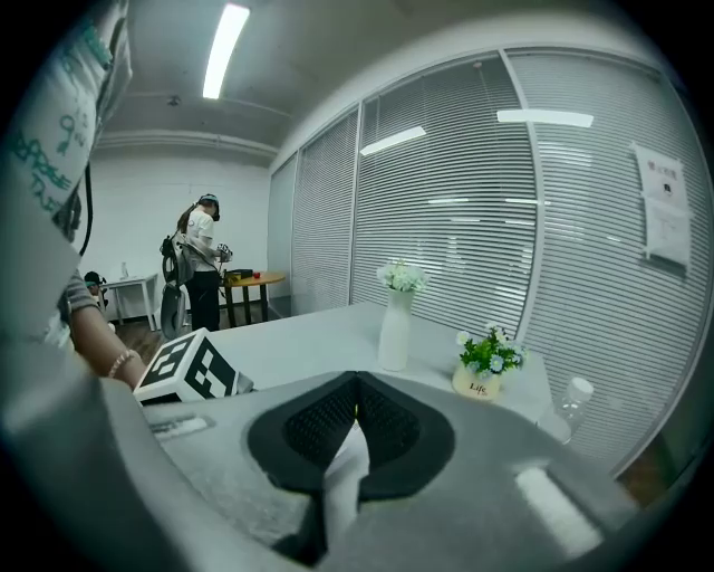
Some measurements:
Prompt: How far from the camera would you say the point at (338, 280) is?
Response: 1431mm.

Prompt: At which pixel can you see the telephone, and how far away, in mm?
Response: I don't see any telephone in this image.

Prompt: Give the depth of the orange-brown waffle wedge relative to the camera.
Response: The camera can't see the orange-brown waffle wedge from here.

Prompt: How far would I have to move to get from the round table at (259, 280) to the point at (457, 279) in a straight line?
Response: 1797mm.

